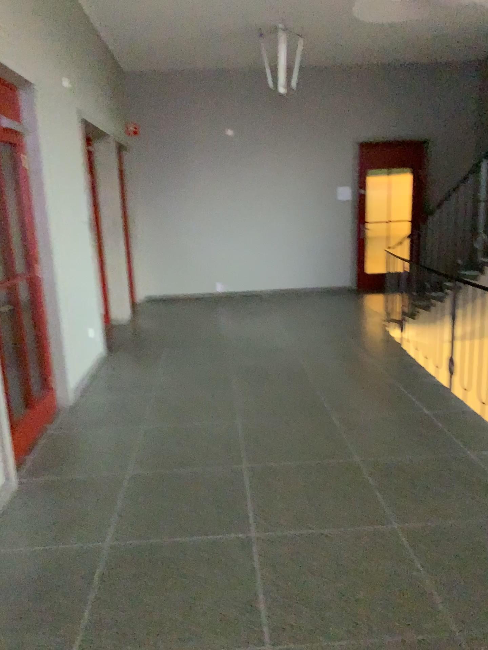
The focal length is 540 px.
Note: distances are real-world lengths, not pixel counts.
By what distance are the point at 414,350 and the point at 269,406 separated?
5.32 ft

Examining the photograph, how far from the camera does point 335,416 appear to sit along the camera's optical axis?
3934 mm

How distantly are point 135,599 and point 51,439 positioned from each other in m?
1.76

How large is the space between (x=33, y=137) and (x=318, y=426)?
2.82 m

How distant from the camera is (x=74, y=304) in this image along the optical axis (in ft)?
15.2

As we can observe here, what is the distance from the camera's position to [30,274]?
12.0 ft

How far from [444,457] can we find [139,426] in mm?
2050

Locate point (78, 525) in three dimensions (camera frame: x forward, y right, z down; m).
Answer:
(2.67, -0.81, 1.03)

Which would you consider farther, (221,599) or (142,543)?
(142,543)

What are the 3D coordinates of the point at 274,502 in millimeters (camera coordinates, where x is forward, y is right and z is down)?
(2840, 166, 975)

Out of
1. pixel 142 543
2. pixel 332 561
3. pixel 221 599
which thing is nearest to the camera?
pixel 221 599

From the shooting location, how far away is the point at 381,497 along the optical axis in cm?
286

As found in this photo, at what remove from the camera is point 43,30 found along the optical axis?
3.99 m

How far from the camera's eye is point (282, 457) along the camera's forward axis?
334cm

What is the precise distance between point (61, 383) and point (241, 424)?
1.43 meters

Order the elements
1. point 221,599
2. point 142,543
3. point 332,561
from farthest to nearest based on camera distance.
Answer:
point 142,543, point 332,561, point 221,599

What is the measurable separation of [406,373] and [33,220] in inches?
130

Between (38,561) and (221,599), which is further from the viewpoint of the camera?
(38,561)

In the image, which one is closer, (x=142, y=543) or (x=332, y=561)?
(x=332, y=561)

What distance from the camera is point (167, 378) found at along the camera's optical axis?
4.88 meters

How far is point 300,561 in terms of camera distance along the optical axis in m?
2.37

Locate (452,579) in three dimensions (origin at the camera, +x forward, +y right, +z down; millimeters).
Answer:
(2223, 864, 1078)

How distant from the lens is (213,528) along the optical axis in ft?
8.63
